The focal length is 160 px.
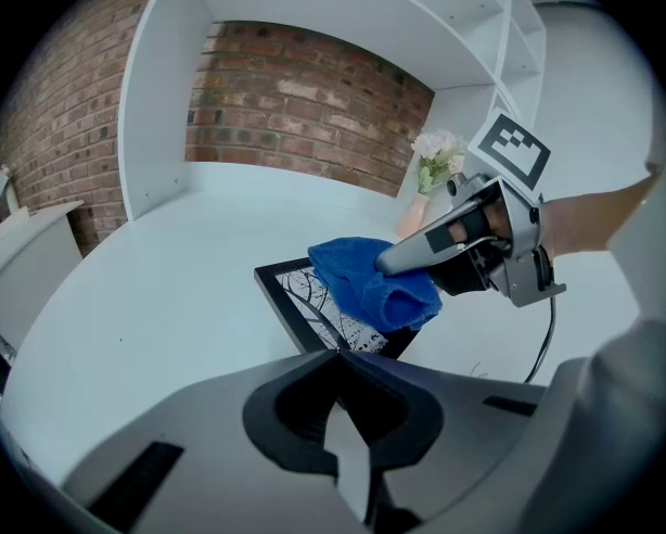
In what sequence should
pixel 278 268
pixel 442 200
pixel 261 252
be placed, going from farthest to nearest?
pixel 442 200 → pixel 261 252 → pixel 278 268

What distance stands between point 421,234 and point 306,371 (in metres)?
0.13

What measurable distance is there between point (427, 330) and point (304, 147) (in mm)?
581

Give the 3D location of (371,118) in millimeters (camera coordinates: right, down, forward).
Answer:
(128, -503, 440)

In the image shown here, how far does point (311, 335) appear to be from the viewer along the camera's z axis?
13.0cm

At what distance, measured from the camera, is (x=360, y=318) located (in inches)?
6.19

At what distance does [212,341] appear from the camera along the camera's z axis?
0.11m

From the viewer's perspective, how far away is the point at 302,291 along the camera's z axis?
0.17m

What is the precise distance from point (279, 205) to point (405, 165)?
525mm

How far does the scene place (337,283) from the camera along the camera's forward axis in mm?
173

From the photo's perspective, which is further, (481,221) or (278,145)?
(278,145)

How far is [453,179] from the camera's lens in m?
0.14

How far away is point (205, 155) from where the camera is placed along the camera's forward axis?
1.253ft

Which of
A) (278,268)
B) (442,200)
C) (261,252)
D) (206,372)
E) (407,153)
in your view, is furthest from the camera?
(407,153)

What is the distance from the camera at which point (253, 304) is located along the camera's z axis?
150 millimetres

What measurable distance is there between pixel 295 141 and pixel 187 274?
1.637ft

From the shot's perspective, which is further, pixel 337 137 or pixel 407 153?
pixel 407 153

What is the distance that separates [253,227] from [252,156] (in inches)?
13.29

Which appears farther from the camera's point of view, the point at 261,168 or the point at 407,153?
the point at 407,153

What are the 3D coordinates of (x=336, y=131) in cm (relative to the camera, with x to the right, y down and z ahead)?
(1.1, -44.1, 44.9)

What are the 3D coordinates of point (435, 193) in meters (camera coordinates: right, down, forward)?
(0.287, -0.207, 0.396)

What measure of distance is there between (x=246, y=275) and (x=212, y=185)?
1.315 ft

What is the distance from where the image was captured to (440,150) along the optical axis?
26.4 cm
